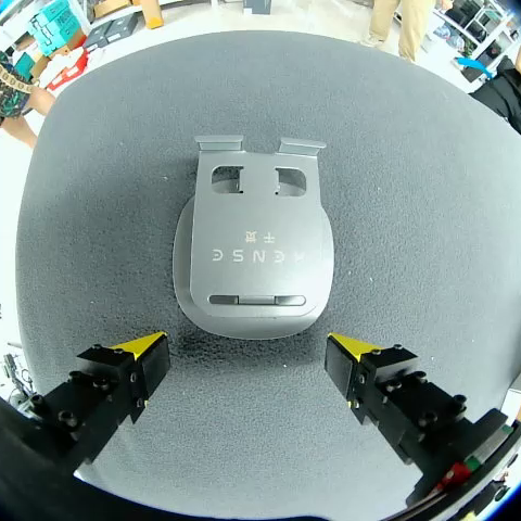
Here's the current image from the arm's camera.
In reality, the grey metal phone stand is 84 millimetres wide.
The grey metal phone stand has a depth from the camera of 98 millimetres.
